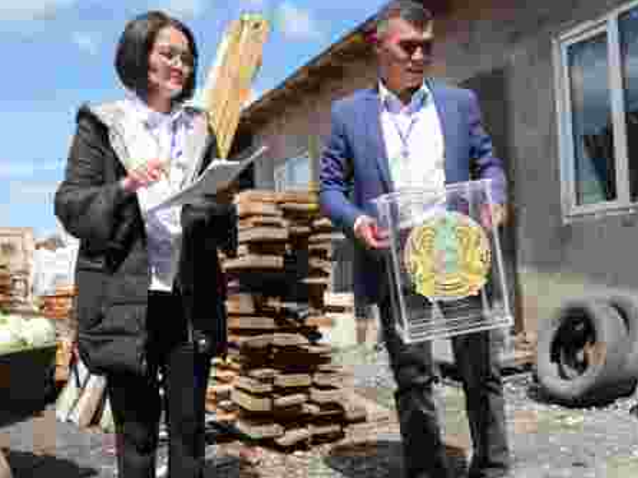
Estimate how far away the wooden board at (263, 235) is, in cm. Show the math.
Edges: (237, 234), (289, 233)
True size ≈ 33.6 cm
Size in pixels = √((289 − 237)² + (234 − 233)²) = 52 px
Focal length ≈ 750 px
Depth = focal length × true size ÷ size in pixels = 750 × 33.6 ÷ 52 = 484.6 cm
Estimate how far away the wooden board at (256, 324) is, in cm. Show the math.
Edges: (227, 324), (278, 325)
True size ≈ 32.9 cm
Size in pixels = √((278 − 227)² + (325 − 324)²) = 51 px
Depth = focal length × true size ÷ size in pixels = 750 × 32.9 ÷ 51 = 483.8 cm
